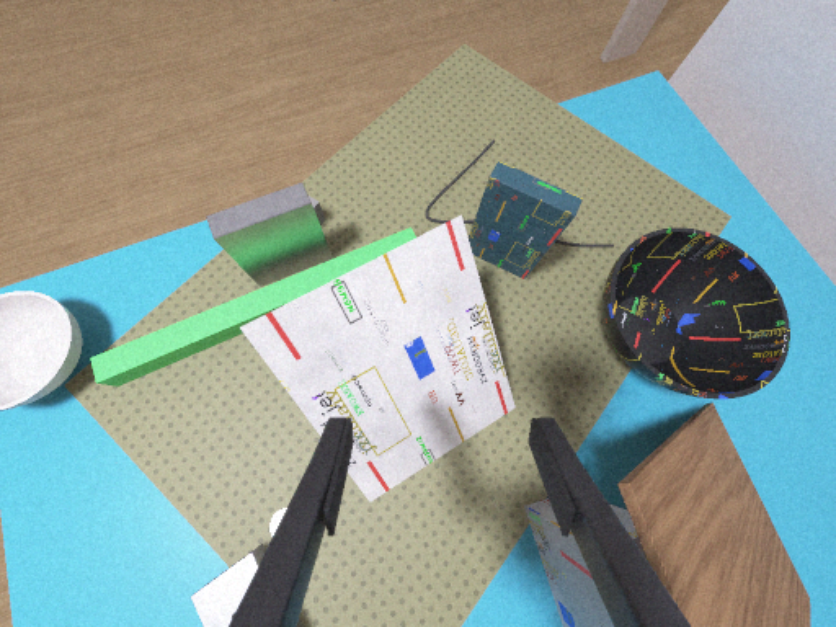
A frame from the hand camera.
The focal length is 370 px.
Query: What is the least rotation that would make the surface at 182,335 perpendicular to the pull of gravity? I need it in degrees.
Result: about 1°
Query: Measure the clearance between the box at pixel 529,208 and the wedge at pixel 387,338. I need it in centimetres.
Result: about 5.1 cm
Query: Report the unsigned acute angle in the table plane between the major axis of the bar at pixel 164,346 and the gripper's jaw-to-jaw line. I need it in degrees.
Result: about 26°
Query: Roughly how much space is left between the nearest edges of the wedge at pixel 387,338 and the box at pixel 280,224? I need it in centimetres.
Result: about 8.3 cm
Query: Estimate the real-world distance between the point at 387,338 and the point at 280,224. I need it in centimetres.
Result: about 12.7 cm
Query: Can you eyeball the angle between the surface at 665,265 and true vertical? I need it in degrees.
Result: about 30°
